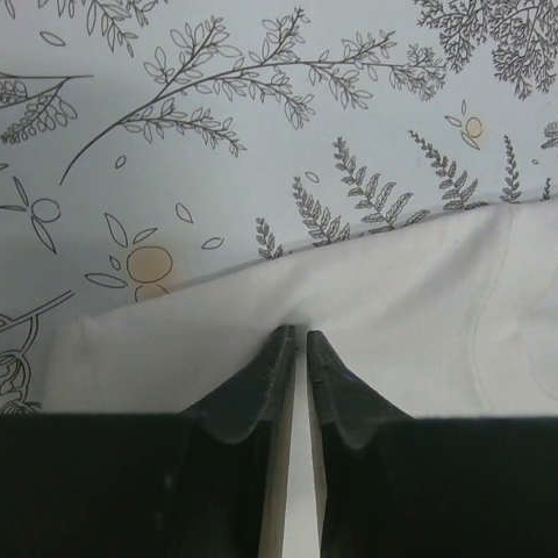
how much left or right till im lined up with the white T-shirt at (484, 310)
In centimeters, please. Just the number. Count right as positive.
7.1
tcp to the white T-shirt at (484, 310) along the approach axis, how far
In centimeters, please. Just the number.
2.2
